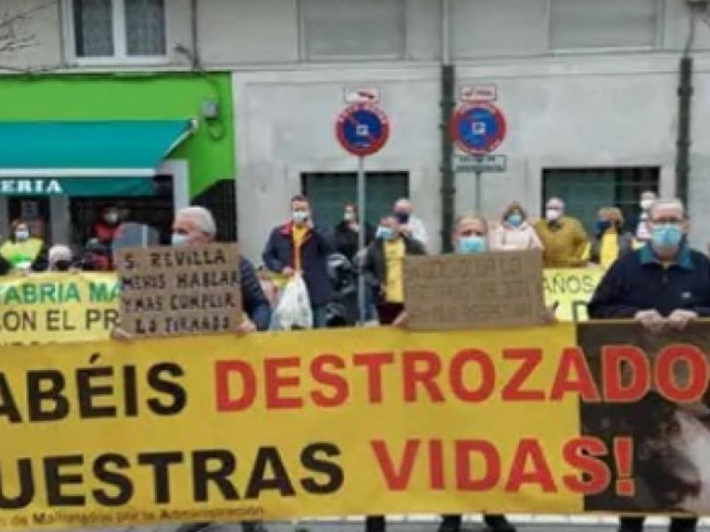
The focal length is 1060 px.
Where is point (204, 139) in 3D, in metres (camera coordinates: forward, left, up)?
(16.69, 2.36, 1.98)

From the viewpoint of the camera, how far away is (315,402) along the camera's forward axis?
5.59m

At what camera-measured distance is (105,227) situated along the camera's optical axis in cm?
1659

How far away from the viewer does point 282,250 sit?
39.3 ft

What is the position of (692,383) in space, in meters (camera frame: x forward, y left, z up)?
(5.38, -1.72, -0.60)

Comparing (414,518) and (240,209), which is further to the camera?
(240,209)

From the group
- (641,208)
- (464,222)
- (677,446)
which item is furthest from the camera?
(641,208)

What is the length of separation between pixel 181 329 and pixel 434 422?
1.42 meters

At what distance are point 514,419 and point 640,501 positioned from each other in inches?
30.6

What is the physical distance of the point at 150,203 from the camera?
56.3 feet

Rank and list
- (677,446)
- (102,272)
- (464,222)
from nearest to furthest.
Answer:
(677,446)
(464,222)
(102,272)

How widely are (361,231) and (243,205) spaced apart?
5.20 meters

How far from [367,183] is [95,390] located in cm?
1126

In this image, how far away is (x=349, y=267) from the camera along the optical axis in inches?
462

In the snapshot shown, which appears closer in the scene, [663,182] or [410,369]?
[410,369]

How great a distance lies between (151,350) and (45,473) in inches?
35.1

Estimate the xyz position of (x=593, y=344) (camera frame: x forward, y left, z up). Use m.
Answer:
(5.42, -1.22, -0.40)

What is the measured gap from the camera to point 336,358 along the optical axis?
5.57m

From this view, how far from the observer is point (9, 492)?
5722 mm

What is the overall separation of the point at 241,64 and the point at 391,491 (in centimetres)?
1187

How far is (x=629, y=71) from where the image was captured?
51.8 ft

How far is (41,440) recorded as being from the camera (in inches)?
224

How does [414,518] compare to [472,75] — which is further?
[472,75]
